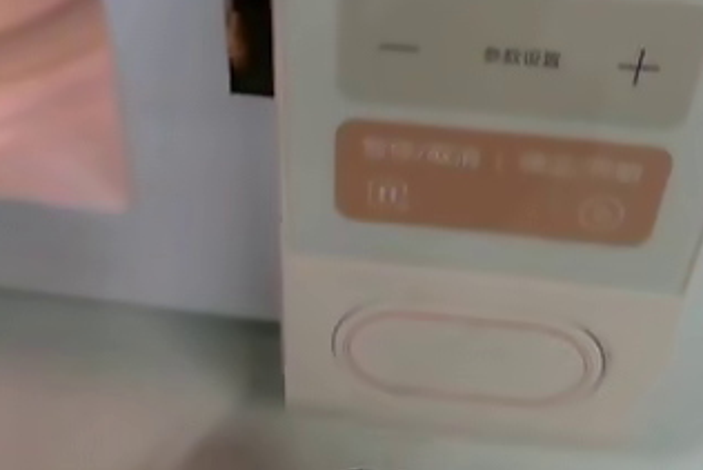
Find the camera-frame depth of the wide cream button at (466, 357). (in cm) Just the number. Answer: 19
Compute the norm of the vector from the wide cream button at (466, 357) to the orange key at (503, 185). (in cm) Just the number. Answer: 5
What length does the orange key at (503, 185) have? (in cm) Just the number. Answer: 6
